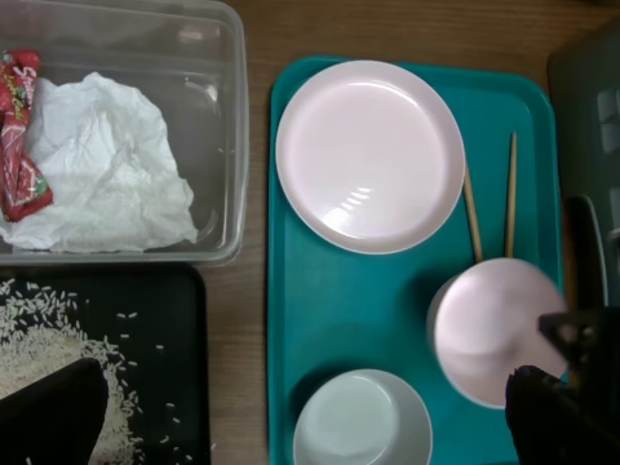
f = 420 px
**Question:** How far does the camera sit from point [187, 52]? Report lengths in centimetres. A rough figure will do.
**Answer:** About 37 centimetres

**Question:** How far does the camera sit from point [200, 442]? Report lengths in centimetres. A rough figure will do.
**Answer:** About 36 centimetres

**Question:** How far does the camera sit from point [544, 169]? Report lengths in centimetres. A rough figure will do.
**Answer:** About 45 centimetres

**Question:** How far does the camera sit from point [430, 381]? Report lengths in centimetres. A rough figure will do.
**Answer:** About 41 centimetres

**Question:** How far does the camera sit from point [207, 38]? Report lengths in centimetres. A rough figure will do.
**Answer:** About 33 centimetres

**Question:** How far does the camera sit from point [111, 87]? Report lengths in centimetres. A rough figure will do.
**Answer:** About 35 centimetres

